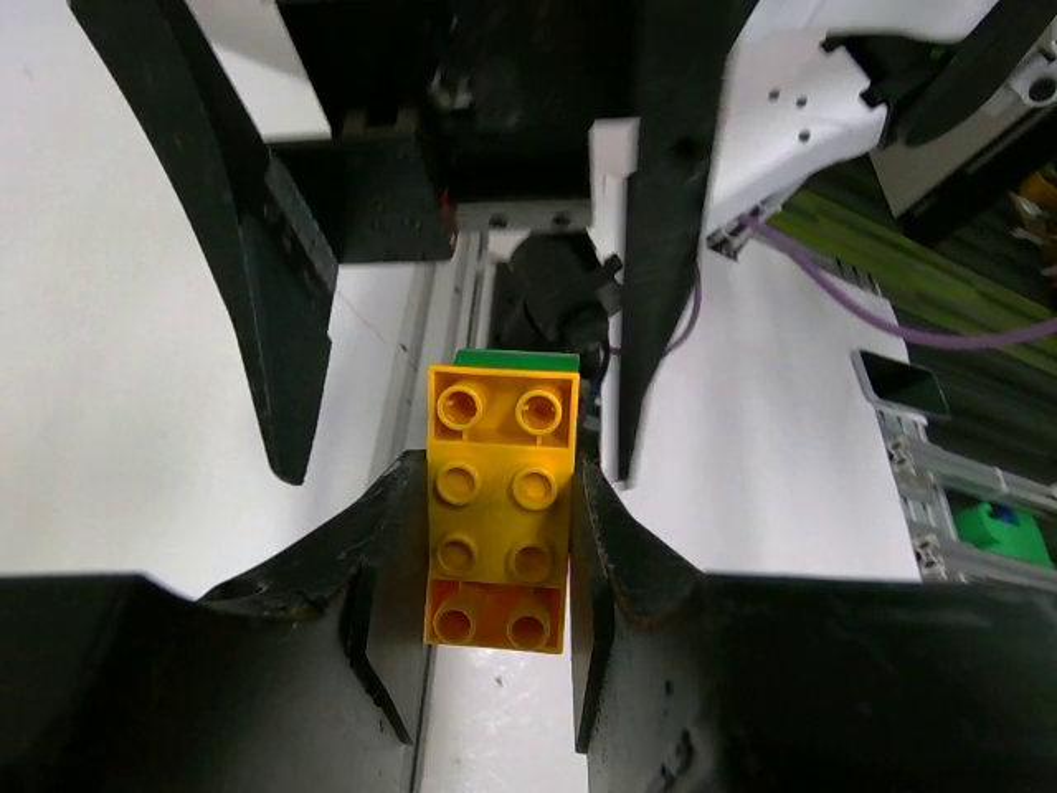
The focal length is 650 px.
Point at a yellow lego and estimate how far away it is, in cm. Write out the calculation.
Pixel: (501, 455)
Edge pixels: (491, 647), (504, 368)
Apparent size = sqrt((504 - 491)^2 + (647 - 368)^2) = 279 px
Physical size: about 6.1 cm
Distance = focal length * physical size / apparent size = 650 * 6.1 / 279 = 14.2 cm
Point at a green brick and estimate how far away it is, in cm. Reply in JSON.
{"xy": [483, 359], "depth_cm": 14.0}
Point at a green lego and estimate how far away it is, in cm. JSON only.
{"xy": [993, 527], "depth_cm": 74.6}
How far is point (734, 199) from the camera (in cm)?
42.3
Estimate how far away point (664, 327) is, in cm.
15.1
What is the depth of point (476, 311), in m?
0.595
